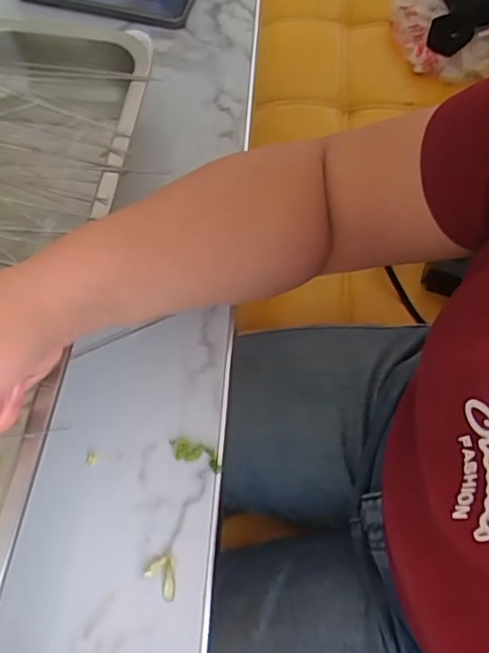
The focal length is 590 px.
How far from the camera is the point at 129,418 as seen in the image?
0.371 meters

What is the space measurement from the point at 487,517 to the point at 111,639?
0.677ft

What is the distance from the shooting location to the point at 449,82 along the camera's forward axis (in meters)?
0.909

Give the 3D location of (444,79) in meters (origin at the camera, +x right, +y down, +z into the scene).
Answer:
(0.320, -0.395, 0.908)

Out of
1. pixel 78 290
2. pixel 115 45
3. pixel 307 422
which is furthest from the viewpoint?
pixel 307 422

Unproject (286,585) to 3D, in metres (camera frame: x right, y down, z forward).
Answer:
(0.037, 0.229, 0.531)

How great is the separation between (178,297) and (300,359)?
0.276 m

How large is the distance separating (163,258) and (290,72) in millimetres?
820

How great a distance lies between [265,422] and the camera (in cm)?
56.6

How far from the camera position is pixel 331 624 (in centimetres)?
49.8

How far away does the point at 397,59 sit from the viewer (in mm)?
922

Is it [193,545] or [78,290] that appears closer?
[78,290]

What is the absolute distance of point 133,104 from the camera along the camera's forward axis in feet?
1.373

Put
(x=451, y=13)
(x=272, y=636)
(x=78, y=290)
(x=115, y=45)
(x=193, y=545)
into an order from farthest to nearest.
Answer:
(x=451, y=13), (x=272, y=636), (x=115, y=45), (x=193, y=545), (x=78, y=290)

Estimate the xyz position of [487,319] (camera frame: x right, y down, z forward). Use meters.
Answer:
(0.123, -0.004, 0.292)

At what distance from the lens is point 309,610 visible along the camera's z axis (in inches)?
19.85

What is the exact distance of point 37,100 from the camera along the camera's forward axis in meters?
0.463

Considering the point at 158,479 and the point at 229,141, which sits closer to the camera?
the point at 158,479

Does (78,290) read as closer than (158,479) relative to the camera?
Yes

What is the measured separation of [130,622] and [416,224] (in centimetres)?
27.8

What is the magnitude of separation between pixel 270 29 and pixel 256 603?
831mm

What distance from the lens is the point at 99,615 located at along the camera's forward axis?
0.330 meters

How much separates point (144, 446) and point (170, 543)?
0.191 feet
